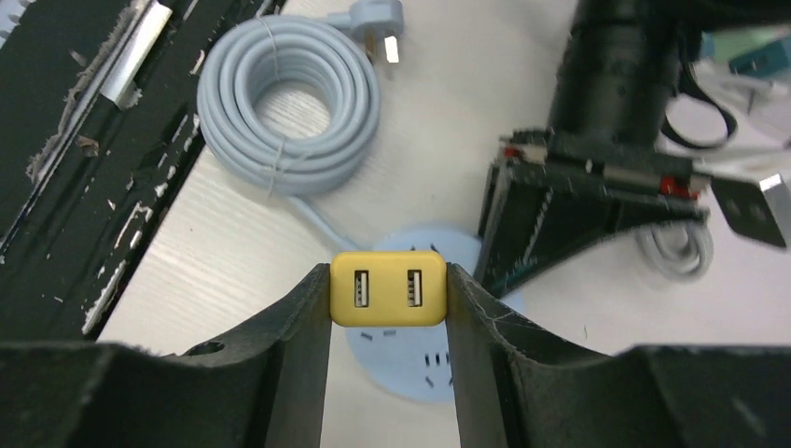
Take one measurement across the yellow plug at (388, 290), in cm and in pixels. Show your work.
Actual span ~ 2.5 cm
Edge pixels: (388, 252), (388, 326)
Apparent span = 326 - 252 = 74 px
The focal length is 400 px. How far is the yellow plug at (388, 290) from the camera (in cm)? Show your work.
Distance = focal length * actual span / apparent span = 400 * 2.5 / 74 = 13.5 cm
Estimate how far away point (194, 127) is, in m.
0.256
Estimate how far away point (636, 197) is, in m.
0.193
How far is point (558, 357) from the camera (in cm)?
6.5
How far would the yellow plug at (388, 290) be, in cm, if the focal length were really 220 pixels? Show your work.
Distance = focal length * actual span / apparent span = 220 * 2.5 / 74 = 7.4 cm
